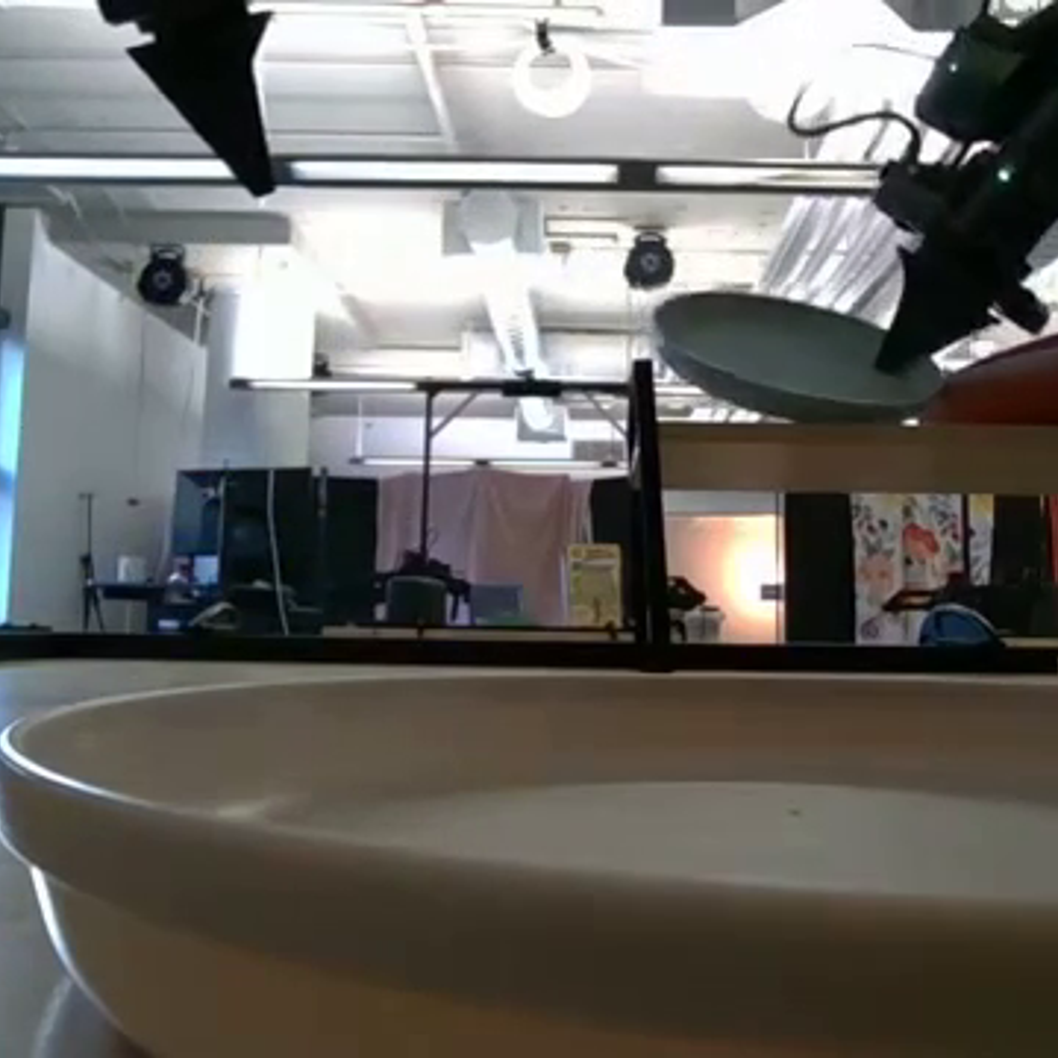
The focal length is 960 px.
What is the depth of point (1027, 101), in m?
0.617
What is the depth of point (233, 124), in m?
0.422
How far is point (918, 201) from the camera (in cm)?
55.7
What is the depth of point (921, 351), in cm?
63.9
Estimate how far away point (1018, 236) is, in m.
0.596
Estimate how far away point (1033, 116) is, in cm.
58.9
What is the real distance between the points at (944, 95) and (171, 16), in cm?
48.7
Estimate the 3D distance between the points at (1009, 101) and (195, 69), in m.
0.487
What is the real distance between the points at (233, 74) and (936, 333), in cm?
44.1
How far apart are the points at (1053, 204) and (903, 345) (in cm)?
11.9
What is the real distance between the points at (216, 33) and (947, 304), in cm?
44.2
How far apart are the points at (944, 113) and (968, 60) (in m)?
0.034
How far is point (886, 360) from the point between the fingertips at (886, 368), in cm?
0.7
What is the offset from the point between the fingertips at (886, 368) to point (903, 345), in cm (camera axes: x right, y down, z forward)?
0.7, -1.3, -1.6
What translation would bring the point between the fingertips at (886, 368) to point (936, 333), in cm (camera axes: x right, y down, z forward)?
2.4, -1.8, -2.9
